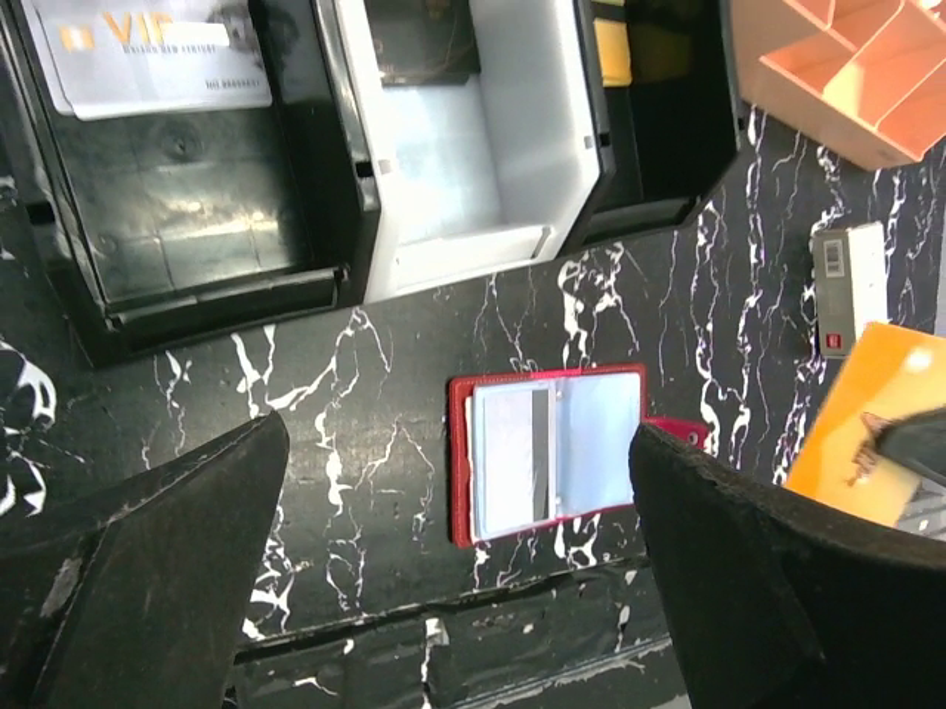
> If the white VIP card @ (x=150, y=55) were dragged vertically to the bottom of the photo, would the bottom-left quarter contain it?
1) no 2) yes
2) yes
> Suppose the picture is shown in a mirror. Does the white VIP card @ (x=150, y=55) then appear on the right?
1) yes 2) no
1) yes
